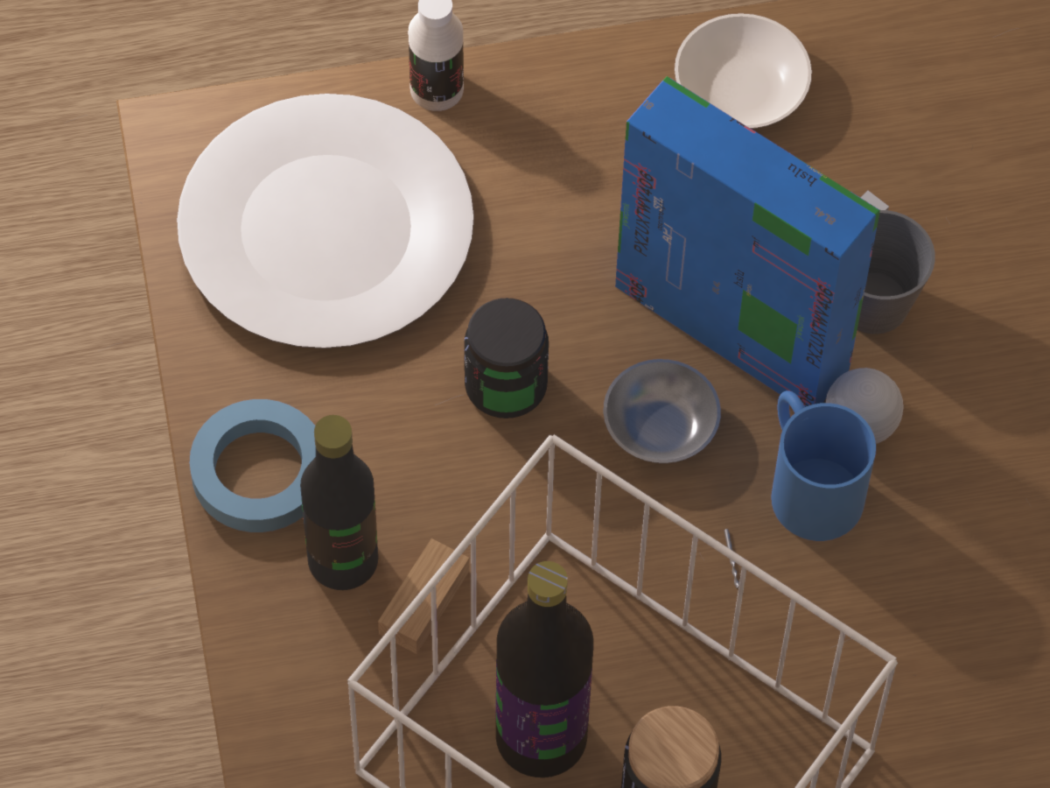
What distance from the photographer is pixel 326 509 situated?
2825 mm

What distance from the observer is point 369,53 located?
165.63 inches

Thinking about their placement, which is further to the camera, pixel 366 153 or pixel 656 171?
pixel 366 153

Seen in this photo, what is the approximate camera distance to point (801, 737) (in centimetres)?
289.2

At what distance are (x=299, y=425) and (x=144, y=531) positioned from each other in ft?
3.087

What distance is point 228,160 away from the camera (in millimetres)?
3136

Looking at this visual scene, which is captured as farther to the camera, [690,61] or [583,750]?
[690,61]

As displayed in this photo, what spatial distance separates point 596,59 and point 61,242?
1067mm

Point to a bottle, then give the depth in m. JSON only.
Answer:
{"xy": [339, 510], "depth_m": 2.824}

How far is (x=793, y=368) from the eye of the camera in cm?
299.2

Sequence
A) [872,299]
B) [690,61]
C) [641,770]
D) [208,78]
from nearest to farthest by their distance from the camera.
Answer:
[641,770] < [872,299] < [690,61] < [208,78]

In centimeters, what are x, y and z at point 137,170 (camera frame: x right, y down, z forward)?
(-34.8, -20.1, 314.6)

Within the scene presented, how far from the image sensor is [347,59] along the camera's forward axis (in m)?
4.202

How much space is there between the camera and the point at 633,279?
3060mm

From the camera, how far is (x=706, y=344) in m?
3.063

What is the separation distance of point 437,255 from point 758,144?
372 mm

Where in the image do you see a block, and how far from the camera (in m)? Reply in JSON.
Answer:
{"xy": [414, 585], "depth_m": 2.925}

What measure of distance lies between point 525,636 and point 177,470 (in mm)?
453

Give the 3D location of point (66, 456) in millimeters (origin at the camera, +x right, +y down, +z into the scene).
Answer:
(-517, 71, 3945)
